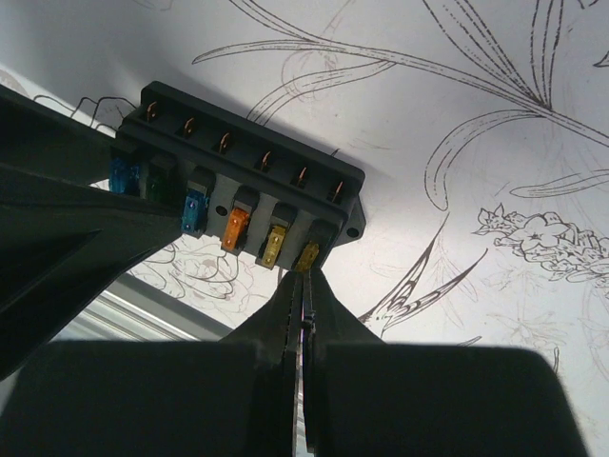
1. Estimate depth: the surface at (62, 197).
9.8 cm
2. In terms of distance from the camera, does the surface at (357, 17) exceed the surface at (163, 81)? Answer yes or no.
no
3. Which is the more faraway one, the surface at (440, 293) or the surface at (471, 148)?
the surface at (440, 293)
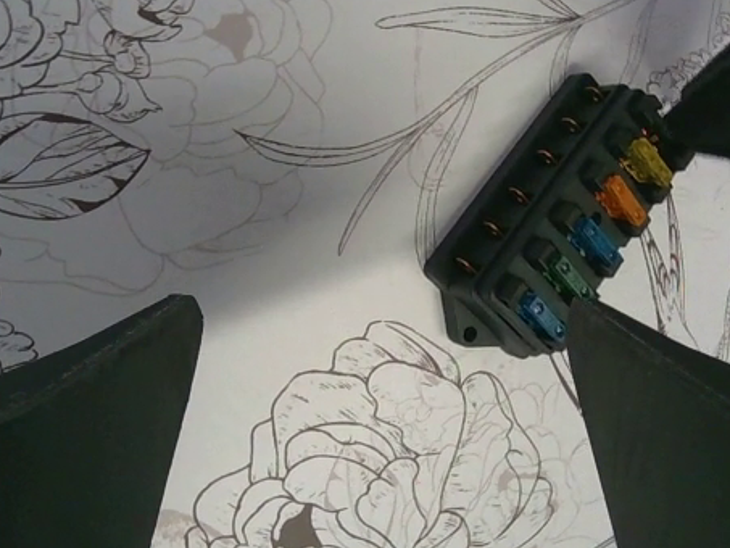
4. Estimate depth: the surface at (696, 437).
8.8 cm
5. In terms of distance from the camera, does the surface at (398, 419) exceed the surface at (71, 194)? Answer yes or no.
yes
6. Which is the more faraway one, the surface at (192, 484) or the surface at (10, 68)?
the surface at (192, 484)
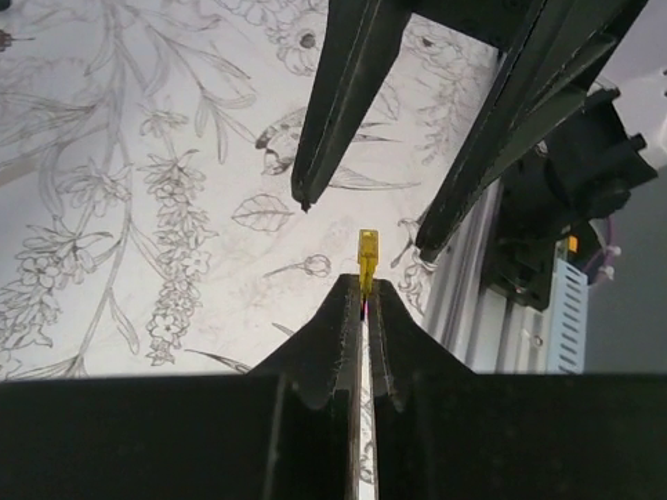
7. Estimate depth: the surface at (343, 241).
44.5 cm
8. In terms of distance from the camera, does the surface at (97, 319) exceed the surface at (240, 247)? Answer yes or no.
no
9. Which is the more faraway one, the surface at (562, 218) or the surface at (412, 33)?
the surface at (412, 33)
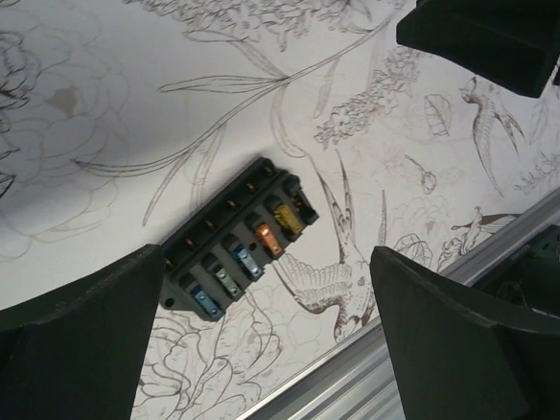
10. Estimate depth: the surface at (122, 309).
10.1 cm
11. In terms of distance from the camera, does the surface at (461, 305) exceed the surface at (262, 241)? Answer yes or no.
no
